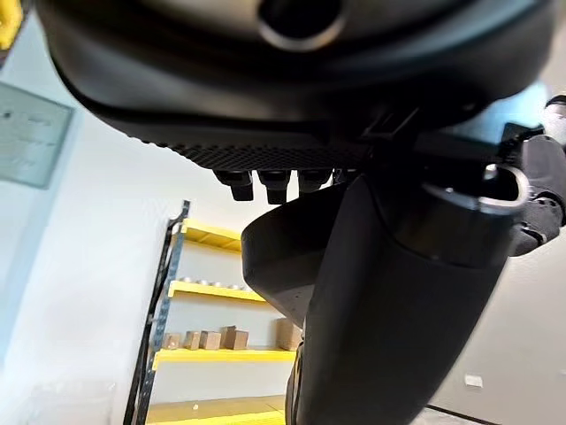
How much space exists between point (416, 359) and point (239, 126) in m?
0.078

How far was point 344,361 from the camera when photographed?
0.079 metres

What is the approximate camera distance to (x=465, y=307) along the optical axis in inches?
2.68

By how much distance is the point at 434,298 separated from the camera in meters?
0.067

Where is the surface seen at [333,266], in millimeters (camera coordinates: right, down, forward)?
(12, 12, 81)

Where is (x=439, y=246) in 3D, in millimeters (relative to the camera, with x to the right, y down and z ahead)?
(33, 4, 60)

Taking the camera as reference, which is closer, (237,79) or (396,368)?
(237,79)

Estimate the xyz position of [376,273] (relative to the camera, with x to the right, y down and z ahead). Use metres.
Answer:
(0.020, 0.012, 0.068)

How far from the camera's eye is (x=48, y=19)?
0.042 metres

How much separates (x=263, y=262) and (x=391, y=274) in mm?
67

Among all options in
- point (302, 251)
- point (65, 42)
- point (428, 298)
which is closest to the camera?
point (65, 42)

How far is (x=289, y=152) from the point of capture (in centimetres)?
7.5

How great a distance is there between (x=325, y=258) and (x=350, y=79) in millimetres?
52

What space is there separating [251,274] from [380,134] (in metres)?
0.085

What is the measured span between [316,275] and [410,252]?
5.9cm

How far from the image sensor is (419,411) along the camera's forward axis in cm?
8.7

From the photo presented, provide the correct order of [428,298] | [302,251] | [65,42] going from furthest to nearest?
[302,251] → [428,298] → [65,42]

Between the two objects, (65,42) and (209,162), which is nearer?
(65,42)

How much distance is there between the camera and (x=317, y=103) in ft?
0.190

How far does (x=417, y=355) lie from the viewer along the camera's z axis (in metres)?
0.075

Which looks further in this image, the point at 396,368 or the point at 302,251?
the point at 302,251

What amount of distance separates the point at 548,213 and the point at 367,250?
28.2 cm

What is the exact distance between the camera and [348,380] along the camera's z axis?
3.20 inches
